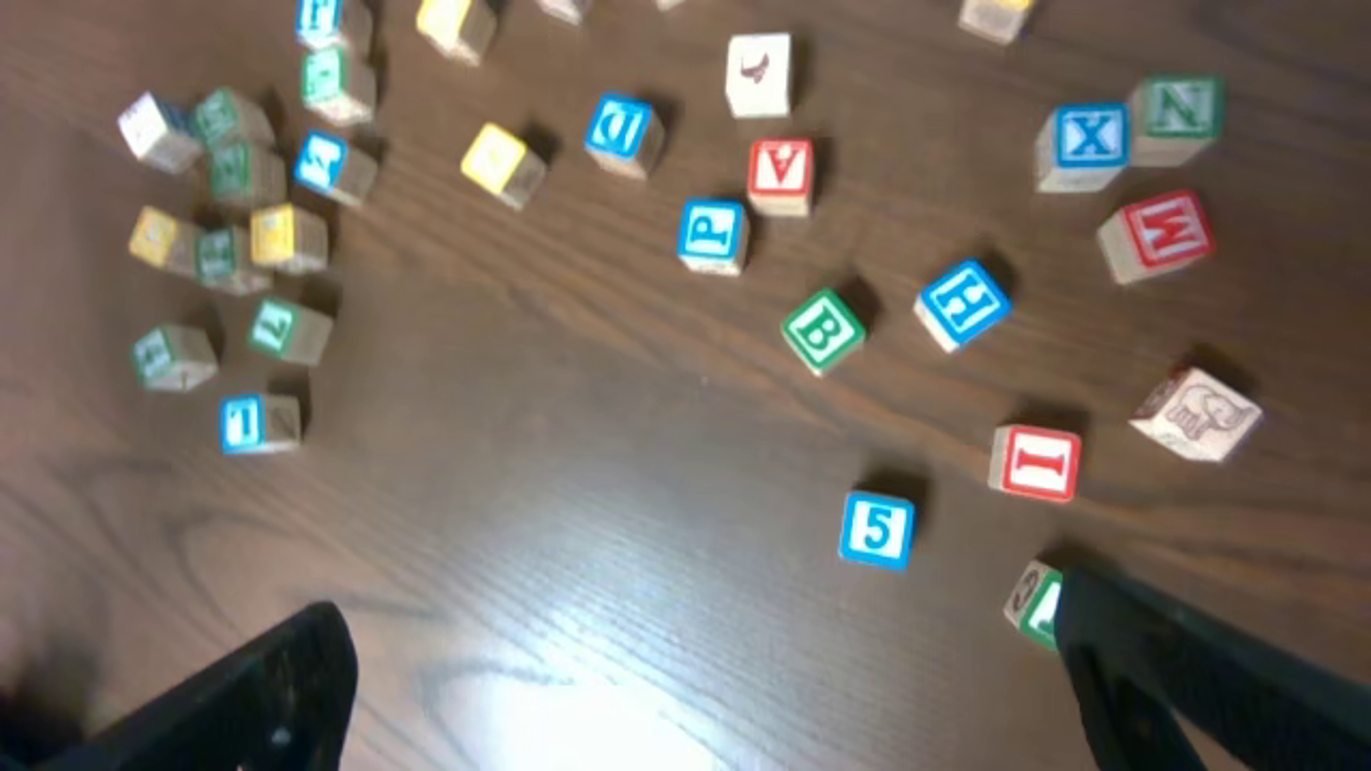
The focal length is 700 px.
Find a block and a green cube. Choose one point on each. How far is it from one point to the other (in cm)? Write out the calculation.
Block: at (1196, 416), depth: about 29.2 cm
Green cube: at (821, 330), depth: about 33.3 cm
Offset across the image: about 15.6 cm
Depth offset = 33.3 - 29.2 = 4.1 cm
Distance = sqrt(offset across the image^2 + depth offset^2) = sqrt(15.6^2 + 4.1^2) = 16.1 cm
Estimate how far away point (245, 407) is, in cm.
40.5
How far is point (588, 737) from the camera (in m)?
0.371
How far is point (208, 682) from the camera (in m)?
0.072
